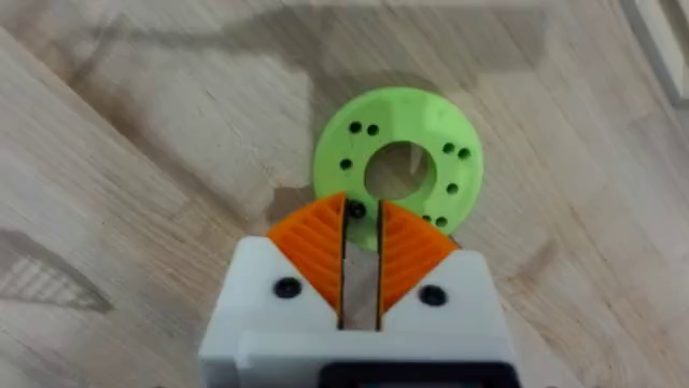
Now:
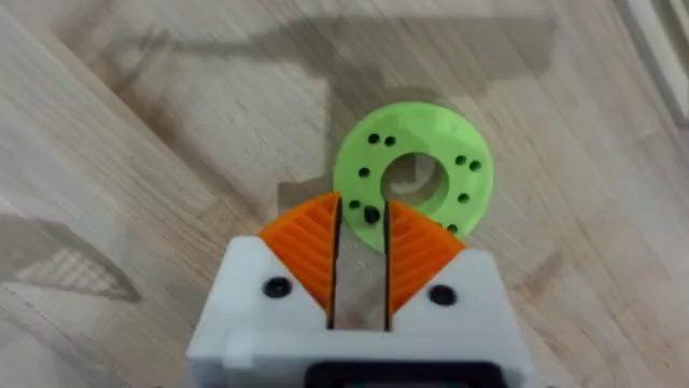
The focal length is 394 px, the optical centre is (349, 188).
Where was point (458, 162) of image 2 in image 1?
[445, 150]
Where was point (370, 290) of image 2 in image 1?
[358, 289]
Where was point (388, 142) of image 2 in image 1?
[370, 131]
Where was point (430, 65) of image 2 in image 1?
[413, 47]
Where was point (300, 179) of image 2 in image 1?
[279, 174]
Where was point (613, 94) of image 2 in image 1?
[606, 74]
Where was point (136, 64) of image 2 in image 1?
[90, 52]
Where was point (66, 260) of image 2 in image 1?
[26, 270]
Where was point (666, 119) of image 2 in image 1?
[661, 99]
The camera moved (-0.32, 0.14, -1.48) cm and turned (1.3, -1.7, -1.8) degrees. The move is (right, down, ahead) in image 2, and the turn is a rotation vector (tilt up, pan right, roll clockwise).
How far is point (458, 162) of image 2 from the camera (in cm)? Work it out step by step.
In image 1: (445, 150)
Lens distortion: small
Corrected for the turn = (445, 150) rotated by (-1.3, 1.7, 1.8) degrees = (458, 162)
Parallax in x = 458 - 458 = 0 px, too small to triangulate
Depth ~ 22.2 cm
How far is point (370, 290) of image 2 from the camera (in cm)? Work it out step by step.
In image 1: (358, 289)
Lens distortion: small
Corrected for the turn = (358, 289) rotated by (-1.3, 1.7, 1.8) degrees = (366, 299)
Parallax in y = 299 - 290 = 9 px, too small to triangulate
Depth ~ 25.2 cm
